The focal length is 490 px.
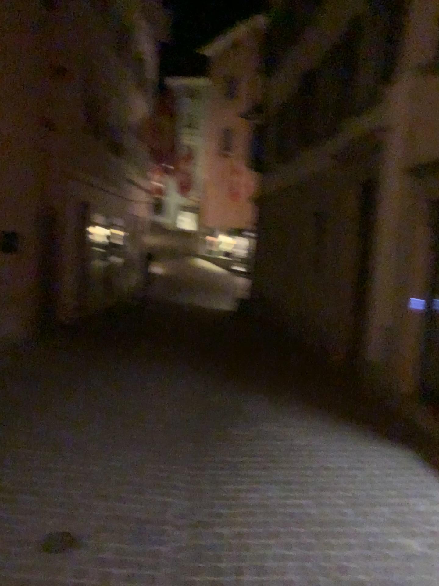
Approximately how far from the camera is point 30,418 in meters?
4.34

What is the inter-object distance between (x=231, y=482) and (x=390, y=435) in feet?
5.56

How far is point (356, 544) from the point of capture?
2.69 m

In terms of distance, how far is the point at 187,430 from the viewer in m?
4.34

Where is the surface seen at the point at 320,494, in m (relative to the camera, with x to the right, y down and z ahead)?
(0.67, 1.36, 3.22)

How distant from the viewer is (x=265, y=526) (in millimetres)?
2857

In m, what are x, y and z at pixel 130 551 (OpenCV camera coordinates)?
(-0.46, 1.39, 2.57)

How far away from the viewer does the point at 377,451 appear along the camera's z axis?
3.94 metres

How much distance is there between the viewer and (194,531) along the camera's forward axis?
280cm

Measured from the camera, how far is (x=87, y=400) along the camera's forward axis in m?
4.90

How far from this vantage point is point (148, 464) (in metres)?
3.62

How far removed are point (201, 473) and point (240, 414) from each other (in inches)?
52.3

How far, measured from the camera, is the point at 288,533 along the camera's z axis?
279 centimetres

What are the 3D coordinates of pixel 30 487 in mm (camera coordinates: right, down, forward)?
(-1218, 1295, 3162)
